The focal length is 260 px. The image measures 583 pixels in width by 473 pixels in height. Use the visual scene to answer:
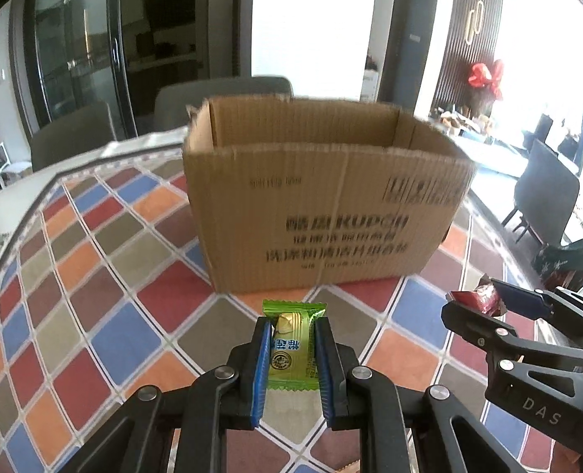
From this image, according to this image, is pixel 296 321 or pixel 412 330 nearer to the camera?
pixel 296 321

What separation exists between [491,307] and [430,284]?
135 millimetres

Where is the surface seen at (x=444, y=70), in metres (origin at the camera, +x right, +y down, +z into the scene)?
(1.392, -1.584, 1.685)

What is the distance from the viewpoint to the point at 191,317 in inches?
8.66

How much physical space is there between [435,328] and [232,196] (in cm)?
22.9

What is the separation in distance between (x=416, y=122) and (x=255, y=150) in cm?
20.9

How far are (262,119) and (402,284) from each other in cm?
23.5

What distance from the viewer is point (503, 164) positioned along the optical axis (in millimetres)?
2036

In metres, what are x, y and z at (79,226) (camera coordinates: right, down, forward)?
(-0.333, -0.025, 0.302)

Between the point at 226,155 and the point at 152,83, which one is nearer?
the point at 226,155

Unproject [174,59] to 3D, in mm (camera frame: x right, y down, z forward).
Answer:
(-1343, -2106, 2238)

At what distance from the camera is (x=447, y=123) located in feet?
5.763

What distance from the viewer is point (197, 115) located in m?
0.184

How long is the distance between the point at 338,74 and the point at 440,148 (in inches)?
47.82

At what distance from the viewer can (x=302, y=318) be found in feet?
0.359

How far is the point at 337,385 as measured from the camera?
2.61 inches

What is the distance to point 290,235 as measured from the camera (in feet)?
0.626

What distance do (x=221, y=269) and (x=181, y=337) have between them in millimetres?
76

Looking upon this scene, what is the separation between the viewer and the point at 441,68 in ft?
5.516

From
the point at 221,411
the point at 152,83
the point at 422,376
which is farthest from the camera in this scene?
the point at 152,83

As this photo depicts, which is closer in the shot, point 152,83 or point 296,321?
point 296,321

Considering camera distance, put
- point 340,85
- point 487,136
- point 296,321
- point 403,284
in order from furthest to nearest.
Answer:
1. point 487,136
2. point 340,85
3. point 403,284
4. point 296,321

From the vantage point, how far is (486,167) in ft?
6.796
